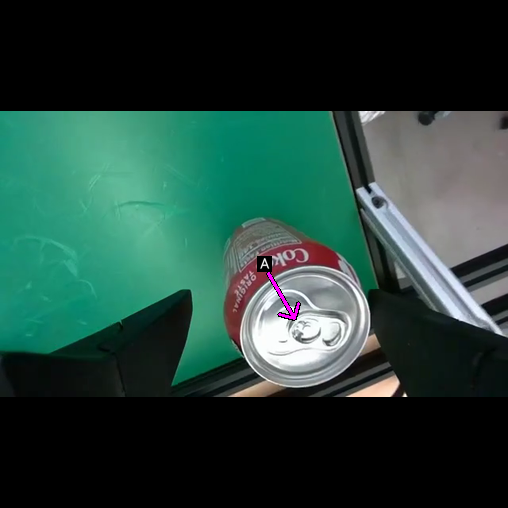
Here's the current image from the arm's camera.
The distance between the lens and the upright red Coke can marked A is 9 centimetres.
